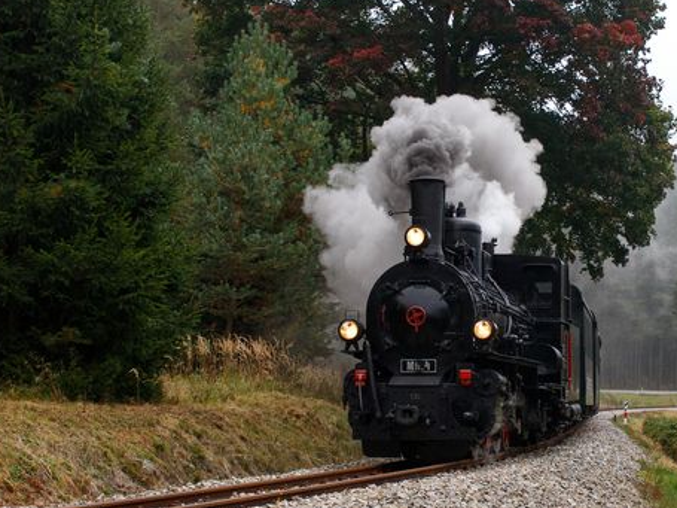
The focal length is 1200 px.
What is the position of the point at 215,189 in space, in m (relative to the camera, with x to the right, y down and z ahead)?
(-2.13, -1.11, 20.68)

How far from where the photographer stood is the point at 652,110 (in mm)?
27526

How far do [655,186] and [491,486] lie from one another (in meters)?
16.2

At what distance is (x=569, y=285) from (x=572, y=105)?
7233 mm

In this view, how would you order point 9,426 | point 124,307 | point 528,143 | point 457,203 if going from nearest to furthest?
1. point 9,426
2. point 124,307
3. point 457,203
4. point 528,143

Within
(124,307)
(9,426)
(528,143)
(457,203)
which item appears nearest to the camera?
(9,426)

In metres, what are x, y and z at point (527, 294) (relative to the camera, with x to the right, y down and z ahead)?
(3.11, 0.65, 19.65)

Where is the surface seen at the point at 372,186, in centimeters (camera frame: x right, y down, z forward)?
(59, -116, 2051)

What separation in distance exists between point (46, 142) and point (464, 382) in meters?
6.18

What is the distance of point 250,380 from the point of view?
20.2m

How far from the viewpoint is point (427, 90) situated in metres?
27.0

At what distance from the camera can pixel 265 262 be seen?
20.7 metres

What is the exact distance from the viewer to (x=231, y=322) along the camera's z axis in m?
21.3

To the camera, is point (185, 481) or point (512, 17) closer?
point (185, 481)

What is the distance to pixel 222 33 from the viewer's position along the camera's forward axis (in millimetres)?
27955

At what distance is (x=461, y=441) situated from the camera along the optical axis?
15945mm

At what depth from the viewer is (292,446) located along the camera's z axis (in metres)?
17.8

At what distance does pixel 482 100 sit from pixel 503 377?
29.8 feet

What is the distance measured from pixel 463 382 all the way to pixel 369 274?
16.9 feet

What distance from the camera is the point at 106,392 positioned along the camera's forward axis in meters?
15.7

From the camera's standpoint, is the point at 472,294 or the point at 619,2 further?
the point at 619,2

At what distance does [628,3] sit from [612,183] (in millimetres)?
4245

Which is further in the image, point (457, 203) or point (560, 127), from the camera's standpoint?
point (560, 127)
